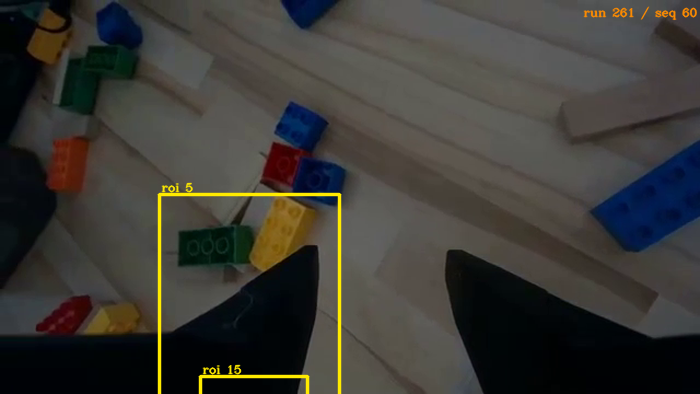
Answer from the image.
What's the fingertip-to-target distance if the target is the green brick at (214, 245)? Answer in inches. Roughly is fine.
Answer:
9 in
